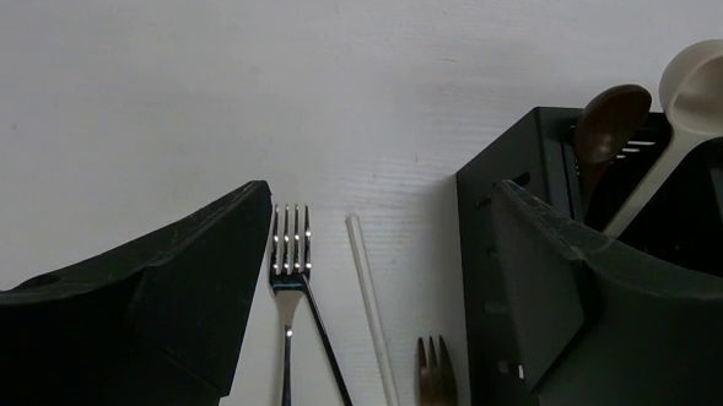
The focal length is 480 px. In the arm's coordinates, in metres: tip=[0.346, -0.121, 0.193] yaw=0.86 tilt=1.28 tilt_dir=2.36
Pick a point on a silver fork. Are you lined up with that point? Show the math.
Silver fork: at (290, 261)
Spot straight below the gripper: (332, 266)
Error right in the image ≈ -0.027 m
Error up in the image ≈ 0.002 m
Image right, in the arm's axes = (cos(yaw), sin(yaw)) = (cos(0.86), sin(0.86)) = (0.652, 0.758)
Image up, in the arm's axes = (-sin(yaw), cos(yaw)) = (-0.758, 0.652)
Move = error right · image right + error up · image up = -0.027 · (0.652, 0.758) + 0.002 · (-0.758, 0.652) = (-0.019, -0.019) m
Target = tip + move = (0.346, -0.121) + (-0.019, -0.019) = (0.327, -0.140) m
Length of the move = √((-0.019)² + (-0.019)²) = 0.027 m
Lined up (within 0.02 m)? 0.027 ≥ 0.02, so no
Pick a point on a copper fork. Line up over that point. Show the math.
Copper fork: at (431, 391)
Spot straight below the gripper: (332, 266)
Error right in the image ≈ 0.064 m
Error up in the image ≈ -0.076 m
Image right, in the arm's axes = (cos(yaw), sin(yaw)) = (cos(0.86), sin(0.86)) = (0.652, 0.758)
Image up, in the arm's axes = (-sin(yaw), cos(yaw)) = (-0.758, 0.652)
Move = error right · image right + error up · image up = 0.064 · (0.652, 0.758) + (-0.076) · (-0.758, 0.652) = (0.099, -0.001) m
Target = tip + move = (0.346, -0.121) + (0.099, -0.001) = (0.445, -0.122) m
Length of the move = √(0.099² + (-0.001)²) = 0.099 m
Already lined up (within 0.02 m)? 0.099 ≥ 0.02, so no
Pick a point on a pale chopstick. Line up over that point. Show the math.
Pale chopstick: at (370, 297)
Spot straight below the gripper: (332, 266)
Error right in the image ≈ 0.025 m
Error up in the image ≈ -0.020 m
Image right, in the arm's axes = (cos(yaw), sin(yaw)) = (cos(0.86), sin(0.86)) = (0.652, 0.758)
Image up, in the arm's axes = (-sin(yaw), cos(yaw)) = (-0.758, 0.652)
Move = error right · image right + error up · image up = 0.025 · (0.652, 0.758) + (-0.020) · (-0.758, 0.652) = (0.031, 0.006) m
Target = tip + move = (0.346, -0.121) + (0.031, 0.006) = (0.377, -0.115) m
Length of the move = √(0.031² + 0.006²) = 0.032 m
Already lined up (within 0.02 m)? 0.032 ≥ 0.02, so no
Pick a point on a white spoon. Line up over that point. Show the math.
White spoon: at (712, 90)
Spot straight below the gripper: (332, 266)
Error right in the image ≈ 0.163 m
Error up in the image ≈ 0.062 m
Image right, in the arm's axes = (cos(yaw), sin(yaw)) = (cos(0.86), sin(0.86)) = (0.652, 0.758)
Image up, in the arm's axes = (-sin(yaw), cos(yaw)) = (-0.758, 0.652)
Move = error right · image right + error up · image up = 0.163 · (0.652, 0.758) + 0.062 · (-0.758, 0.652) = (0.059, 0.164) m
Target = tip + move = (0.346, -0.121) + (0.059, 0.164) = (0.405, 0.043) m
Length of the move = √(0.059² + 0.164²) = 0.174 m
Already lined up (within 0.02 m)? 0.174 ≥ 0.02, so no
